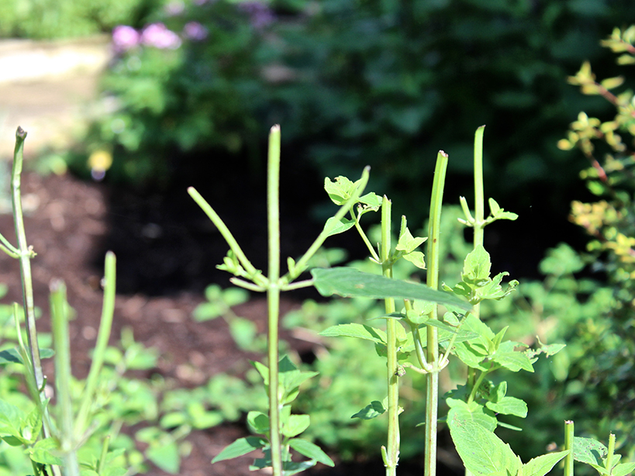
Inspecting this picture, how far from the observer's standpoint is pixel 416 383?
219 cm

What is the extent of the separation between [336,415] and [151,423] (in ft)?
2.09

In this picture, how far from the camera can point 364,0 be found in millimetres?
3644

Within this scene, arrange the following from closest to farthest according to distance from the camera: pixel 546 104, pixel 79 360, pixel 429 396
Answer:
pixel 429 396 → pixel 79 360 → pixel 546 104

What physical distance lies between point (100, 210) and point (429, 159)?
1.90 meters

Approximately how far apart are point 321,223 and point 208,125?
949 millimetres

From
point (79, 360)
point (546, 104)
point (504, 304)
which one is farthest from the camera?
point (546, 104)

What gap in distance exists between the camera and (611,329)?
4.66 feet

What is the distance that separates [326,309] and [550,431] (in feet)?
3.40

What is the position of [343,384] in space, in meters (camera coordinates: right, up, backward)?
(0.08, -0.46, -2.10)

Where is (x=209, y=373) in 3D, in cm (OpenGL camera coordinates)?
(-42, -53, -265)

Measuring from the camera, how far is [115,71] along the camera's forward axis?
14.1ft

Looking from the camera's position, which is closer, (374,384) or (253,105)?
(374,384)

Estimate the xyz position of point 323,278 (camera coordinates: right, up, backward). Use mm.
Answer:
(5, -34, -565)

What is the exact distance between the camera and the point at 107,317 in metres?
0.50

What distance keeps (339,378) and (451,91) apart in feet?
6.33

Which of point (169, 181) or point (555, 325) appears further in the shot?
point (169, 181)

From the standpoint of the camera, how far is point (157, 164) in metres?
4.27

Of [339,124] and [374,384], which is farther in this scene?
[339,124]

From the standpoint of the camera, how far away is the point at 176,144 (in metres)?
4.45

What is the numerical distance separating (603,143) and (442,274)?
1.52 m

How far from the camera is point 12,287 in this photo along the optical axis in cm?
304

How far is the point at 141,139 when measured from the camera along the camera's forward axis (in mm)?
4041
